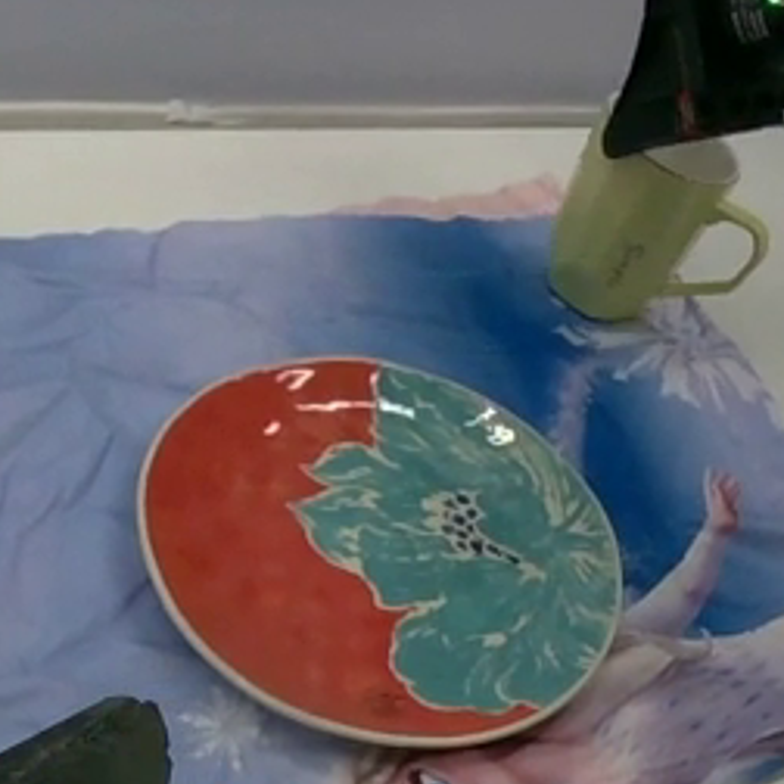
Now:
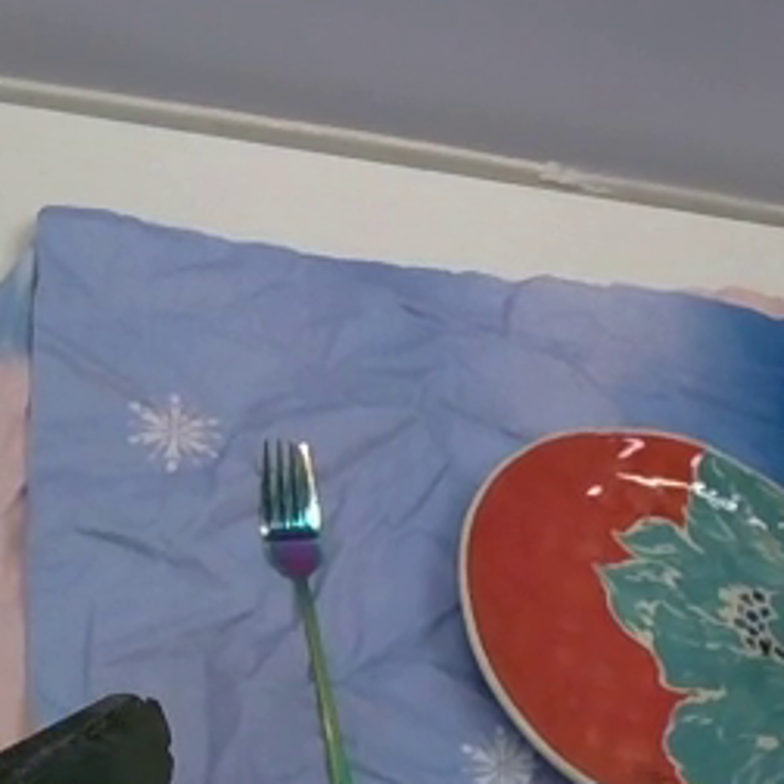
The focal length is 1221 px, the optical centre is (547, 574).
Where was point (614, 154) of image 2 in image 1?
[239, 81]
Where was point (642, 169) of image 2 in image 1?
[273, 92]
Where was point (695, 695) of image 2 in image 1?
[414, 609]
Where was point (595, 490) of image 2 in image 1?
[274, 427]
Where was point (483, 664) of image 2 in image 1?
[185, 628]
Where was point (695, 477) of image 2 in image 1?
[376, 394]
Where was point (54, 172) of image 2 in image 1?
out of view
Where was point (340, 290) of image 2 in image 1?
out of view
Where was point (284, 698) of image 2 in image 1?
out of view
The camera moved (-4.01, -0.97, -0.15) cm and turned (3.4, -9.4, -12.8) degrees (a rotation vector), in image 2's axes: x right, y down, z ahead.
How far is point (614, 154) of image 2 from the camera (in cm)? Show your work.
Same point in image 1: (239, 81)
Lens distortion: small
Without the rotation = (239, 81) rotated by (-3.4, 9.4, 12.8) degrees = (551, 140)
Disparity in x = 551 - 614 = -63 px
Pixels from centre = 551 - 547 = 4 px
Depth = (focal length · move right - pixels from centre · move ahead) / disparity = (1221 · (-4.01) - 4 · (-0.15)) / (-63) = (-4896.21 - (-0.6)) / (-63) = -4895.61 / (-63) = 77.7 cm
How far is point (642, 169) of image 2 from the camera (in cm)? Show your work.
Same point in image 1: (273, 92)
Lens distortion: small
Without the rotation = (273, 92) rotated by (-3.4, 9.4, 12.8) degrees = (580, 156)
Disparity in x = 580 - 642 = -62 px
Pixels from centre = 580 - 547 = 33 px
Depth = (focal length · move right - pixels from centre · move ahead) / disparity = (1221 · (-4.01) - 33 · (-0.15)) / (-62) = (-4896.21 - (-4.95)) / (-62) = -4891.26 / (-62) = 78.9 cm
